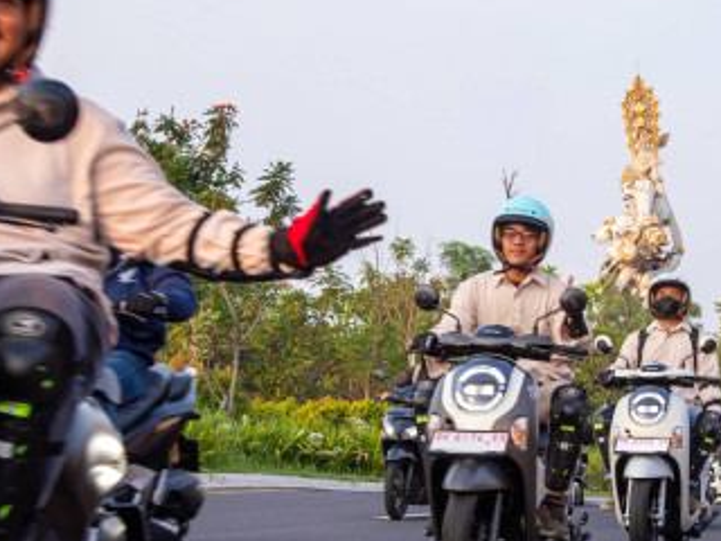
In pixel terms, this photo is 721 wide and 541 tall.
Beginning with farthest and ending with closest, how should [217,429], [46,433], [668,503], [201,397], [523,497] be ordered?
[201,397]
[217,429]
[668,503]
[523,497]
[46,433]

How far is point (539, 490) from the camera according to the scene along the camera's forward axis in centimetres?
840

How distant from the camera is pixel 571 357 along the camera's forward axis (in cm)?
851

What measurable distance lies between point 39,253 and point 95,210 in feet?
0.80

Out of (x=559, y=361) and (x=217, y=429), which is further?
(x=217, y=429)

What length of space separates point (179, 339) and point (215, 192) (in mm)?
4208

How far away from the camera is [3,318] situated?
3695mm

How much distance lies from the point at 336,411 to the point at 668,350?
17566mm

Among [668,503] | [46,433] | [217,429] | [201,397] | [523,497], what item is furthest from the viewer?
[201,397]

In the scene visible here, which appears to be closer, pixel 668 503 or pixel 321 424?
pixel 668 503

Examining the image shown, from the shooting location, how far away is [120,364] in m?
7.21

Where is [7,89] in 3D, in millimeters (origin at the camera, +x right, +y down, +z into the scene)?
(-880, -453, 4399)

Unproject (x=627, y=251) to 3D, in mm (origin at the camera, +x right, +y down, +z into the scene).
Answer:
(10048, -726, 64553)

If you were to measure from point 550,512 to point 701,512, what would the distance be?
12.0 ft

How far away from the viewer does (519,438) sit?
7909 millimetres

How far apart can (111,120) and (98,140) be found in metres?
0.11

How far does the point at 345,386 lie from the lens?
139 feet

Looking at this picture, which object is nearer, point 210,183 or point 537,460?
point 537,460

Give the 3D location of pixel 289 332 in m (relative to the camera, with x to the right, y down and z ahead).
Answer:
(-1.36, 1.20, 33.50)

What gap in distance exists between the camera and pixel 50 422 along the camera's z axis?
377 centimetres

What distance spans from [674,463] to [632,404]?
0.48 m

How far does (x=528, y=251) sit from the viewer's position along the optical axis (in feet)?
29.7

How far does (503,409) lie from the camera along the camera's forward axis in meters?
7.91
